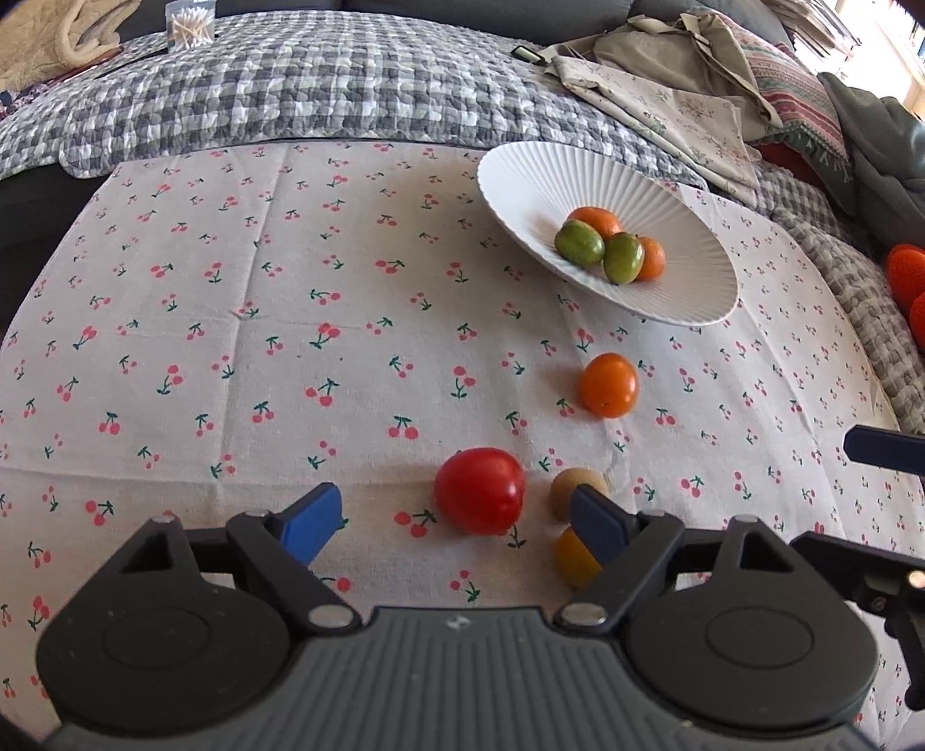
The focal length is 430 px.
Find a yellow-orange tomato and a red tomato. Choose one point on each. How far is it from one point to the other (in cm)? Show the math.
Yellow-orange tomato: pixel (573, 558), depth ≈ 16.2 cm
Red tomato: pixel (480, 490), depth ≈ 15.1 cm
Gap across the image ≈ 5.1 cm
Depth gap = 16.2 - 15.1 = 1.1 cm
Distance = sqrt(gap across the image^2 + depth gap^2) = sqrt(5.1^2 + 1.1^2) = 5.2 cm
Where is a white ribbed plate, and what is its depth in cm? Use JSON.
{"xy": [509, 174], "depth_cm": 29.6}
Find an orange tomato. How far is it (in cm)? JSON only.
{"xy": [609, 386], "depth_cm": 21.5}
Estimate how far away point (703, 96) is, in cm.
47.4
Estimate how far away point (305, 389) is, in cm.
20.3
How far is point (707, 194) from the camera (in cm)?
40.2
